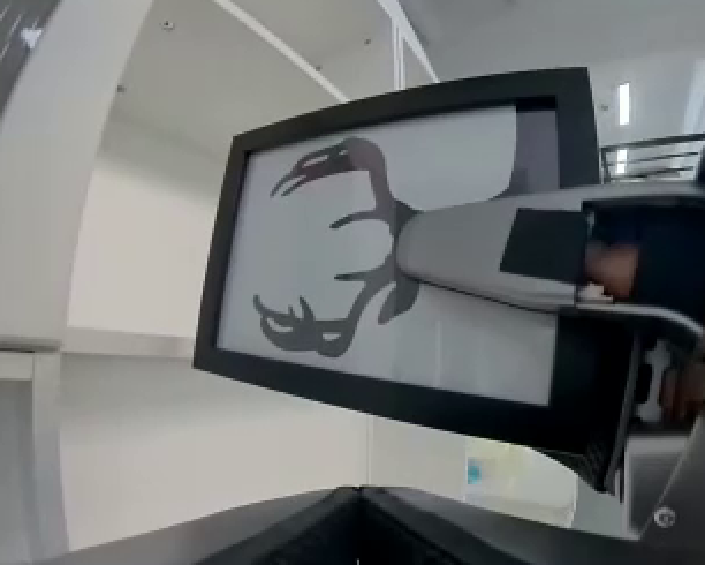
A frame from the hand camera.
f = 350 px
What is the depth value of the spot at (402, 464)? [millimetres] roughly 733 millimetres
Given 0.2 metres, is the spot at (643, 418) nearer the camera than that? yes
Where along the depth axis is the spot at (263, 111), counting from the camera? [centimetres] roughly 43.1 centimetres
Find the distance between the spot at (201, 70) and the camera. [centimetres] roughly 35.2 centimetres
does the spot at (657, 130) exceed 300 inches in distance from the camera no
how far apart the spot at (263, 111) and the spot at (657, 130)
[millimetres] roughly 6009 millimetres
